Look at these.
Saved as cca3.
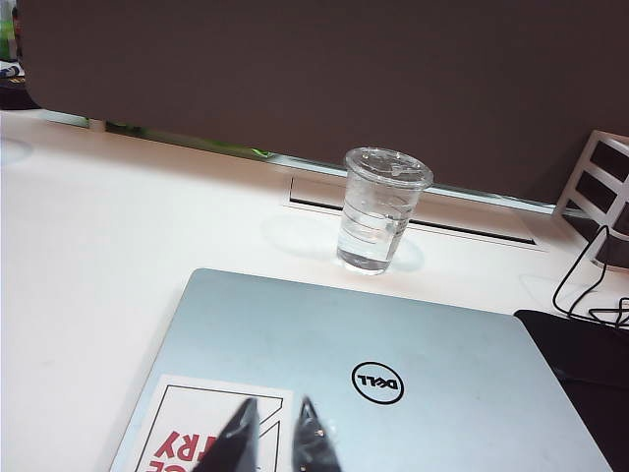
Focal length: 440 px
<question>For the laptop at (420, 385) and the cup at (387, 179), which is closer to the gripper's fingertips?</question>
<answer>laptop</answer>
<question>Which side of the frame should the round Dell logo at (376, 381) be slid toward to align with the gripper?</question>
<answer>left</answer>
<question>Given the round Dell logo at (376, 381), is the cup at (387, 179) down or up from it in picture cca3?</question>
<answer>up</answer>
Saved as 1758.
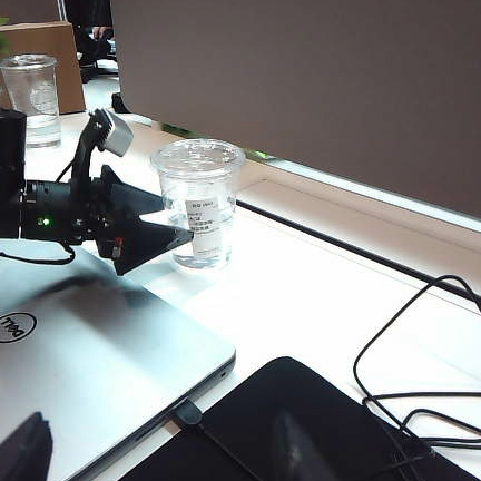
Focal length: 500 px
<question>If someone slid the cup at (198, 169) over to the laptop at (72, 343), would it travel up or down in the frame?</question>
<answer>down</answer>
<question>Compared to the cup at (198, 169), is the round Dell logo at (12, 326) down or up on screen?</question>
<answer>down</answer>
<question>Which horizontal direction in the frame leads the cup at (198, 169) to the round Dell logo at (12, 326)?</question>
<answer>left</answer>
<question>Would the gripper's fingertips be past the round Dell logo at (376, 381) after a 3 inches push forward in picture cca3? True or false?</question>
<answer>false</answer>
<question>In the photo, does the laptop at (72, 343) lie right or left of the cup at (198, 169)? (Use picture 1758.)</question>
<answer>left</answer>
